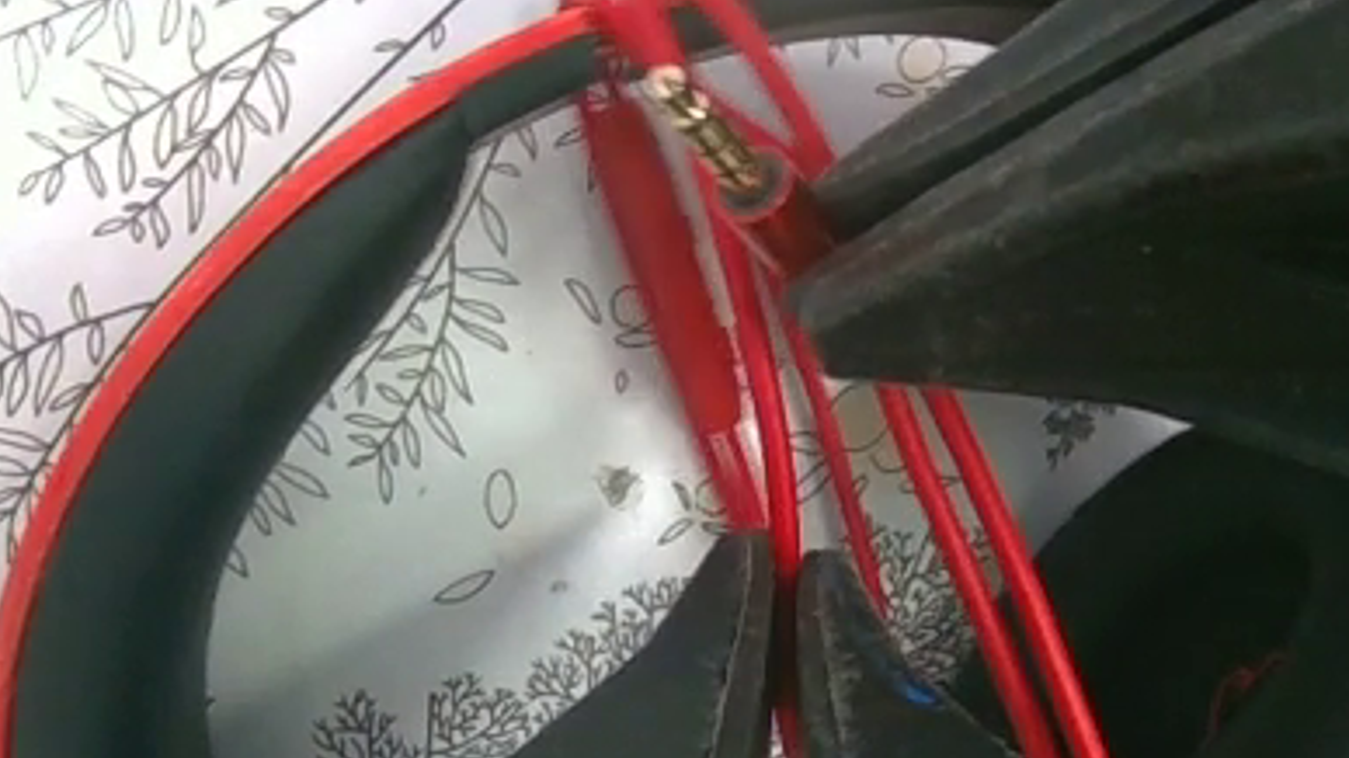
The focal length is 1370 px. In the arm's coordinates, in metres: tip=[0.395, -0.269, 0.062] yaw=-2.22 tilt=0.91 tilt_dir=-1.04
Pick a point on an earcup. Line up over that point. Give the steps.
Earcup: pixel (1305, 578)
Where the gripper would land: (657, 525)
Offset right in the image ≈ 0.060 m
Offset up in the image ≈ -0.002 m
Image right, in the arm's axes = (cos(yaw), sin(yaw)) = (cos(-2.22), sin(-2.22)) = (-0.605, -0.797)
Image up, in the arm's axes = (-sin(yaw), cos(yaw)) = (0.797, -0.605)
Move = offset right · image right + offset up · image up = 0.060 · (-0.605, -0.797) + (-0.002) · (0.797, -0.605) = (-0.038, -0.047) m
Target = tip + move = (0.395, -0.269) + (-0.038, -0.047) = (0.357, -0.316) m
Distance to move = √((-0.038)² + (-0.047)²) = 0.060 m
Lined up to begin with (within 0.02 m)? 0.060 ≥ 0.02, so no
